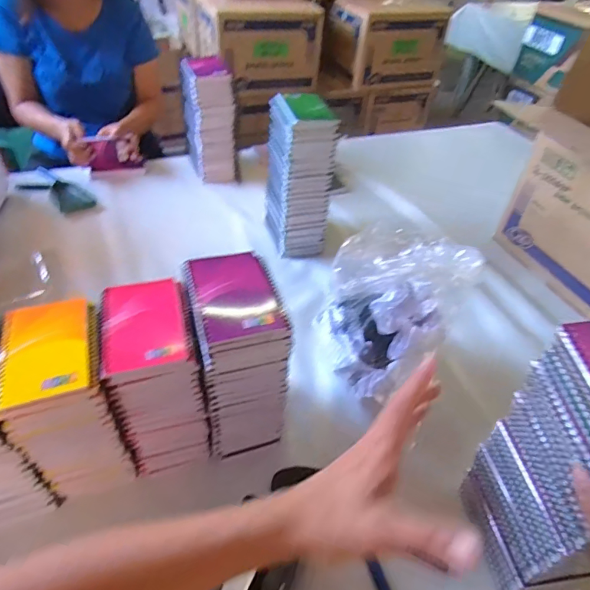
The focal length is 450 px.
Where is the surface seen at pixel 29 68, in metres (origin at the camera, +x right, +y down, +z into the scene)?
(-0.652, -0.557, 1.098)

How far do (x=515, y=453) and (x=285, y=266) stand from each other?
54.9 centimetres

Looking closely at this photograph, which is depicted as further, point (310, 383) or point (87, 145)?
point (87, 145)

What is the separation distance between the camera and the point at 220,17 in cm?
142.5

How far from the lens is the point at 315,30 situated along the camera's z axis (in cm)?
157.2

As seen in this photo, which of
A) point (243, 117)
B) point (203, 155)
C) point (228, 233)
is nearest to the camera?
point (228, 233)

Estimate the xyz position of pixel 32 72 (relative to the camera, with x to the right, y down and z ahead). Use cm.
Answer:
(-64.9, -54.9, 110.5)

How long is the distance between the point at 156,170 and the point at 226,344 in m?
0.813

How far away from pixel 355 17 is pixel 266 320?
1612mm

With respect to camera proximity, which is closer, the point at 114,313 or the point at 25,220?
the point at 114,313

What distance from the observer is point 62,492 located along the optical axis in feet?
1.737

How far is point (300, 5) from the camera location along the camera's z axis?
1.523 m

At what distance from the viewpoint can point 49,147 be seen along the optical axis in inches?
46.97

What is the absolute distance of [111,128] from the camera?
1092 mm

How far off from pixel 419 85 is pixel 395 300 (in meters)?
1.533

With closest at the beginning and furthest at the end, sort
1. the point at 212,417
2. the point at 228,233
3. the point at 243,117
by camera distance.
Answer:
the point at 212,417 → the point at 228,233 → the point at 243,117

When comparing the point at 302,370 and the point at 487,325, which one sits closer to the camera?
the point at 302,370

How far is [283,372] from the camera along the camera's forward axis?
504 mm

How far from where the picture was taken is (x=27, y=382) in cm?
42.3

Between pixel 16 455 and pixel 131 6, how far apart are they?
1.091m

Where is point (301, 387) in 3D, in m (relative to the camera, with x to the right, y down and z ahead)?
(0.011, 0.145, 0.699)

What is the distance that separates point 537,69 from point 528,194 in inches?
52.78

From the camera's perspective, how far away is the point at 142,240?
906 mm
